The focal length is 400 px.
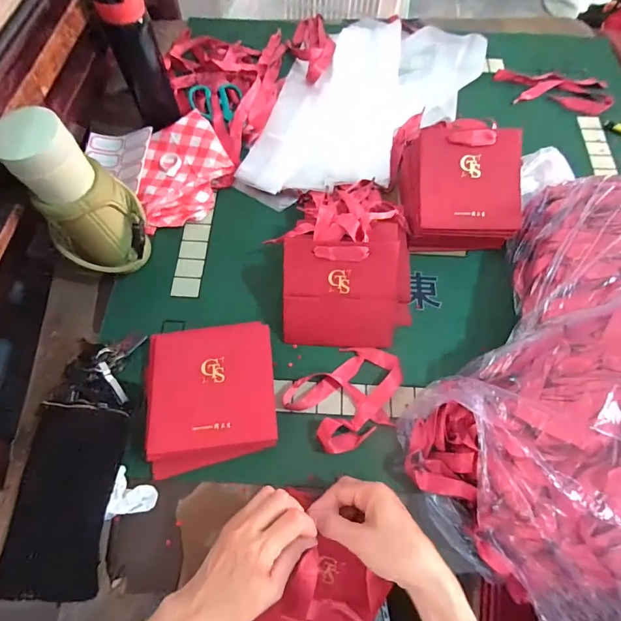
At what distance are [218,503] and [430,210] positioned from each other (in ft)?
1.494

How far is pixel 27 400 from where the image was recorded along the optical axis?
49.7 cm

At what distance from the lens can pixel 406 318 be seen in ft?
1.741

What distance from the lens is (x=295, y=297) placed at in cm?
50.4

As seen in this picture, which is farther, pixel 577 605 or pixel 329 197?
pixel 329 197

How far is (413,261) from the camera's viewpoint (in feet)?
1.921

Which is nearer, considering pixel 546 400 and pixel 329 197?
pixel 546 400

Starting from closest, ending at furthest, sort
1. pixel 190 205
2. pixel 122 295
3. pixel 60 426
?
pixel 60 426 → pixel 122 295 → pixel 190 205

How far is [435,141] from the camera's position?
1.789ft

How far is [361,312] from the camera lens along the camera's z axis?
50.9 centimetres

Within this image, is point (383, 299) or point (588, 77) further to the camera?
point (588, 77)

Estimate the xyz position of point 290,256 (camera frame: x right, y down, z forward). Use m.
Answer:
(-0.024, -0.066, 0.490)

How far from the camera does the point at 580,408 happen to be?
1.291ft

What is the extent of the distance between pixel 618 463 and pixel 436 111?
589 millimetres

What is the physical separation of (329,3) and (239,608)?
150.4cm

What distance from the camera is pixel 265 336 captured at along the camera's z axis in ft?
1.632

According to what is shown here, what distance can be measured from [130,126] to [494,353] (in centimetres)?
71.0

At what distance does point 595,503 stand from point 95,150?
0.786 m

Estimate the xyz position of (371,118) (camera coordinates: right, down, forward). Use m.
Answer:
(0.105, -0.330, 0.685)

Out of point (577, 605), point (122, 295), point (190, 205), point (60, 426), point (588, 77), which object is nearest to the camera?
point (577, 605)

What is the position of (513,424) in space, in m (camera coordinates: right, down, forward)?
(0.198, 0.112, 0.389)

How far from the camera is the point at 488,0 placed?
1688 millimetres

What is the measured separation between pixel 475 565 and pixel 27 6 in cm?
76.3
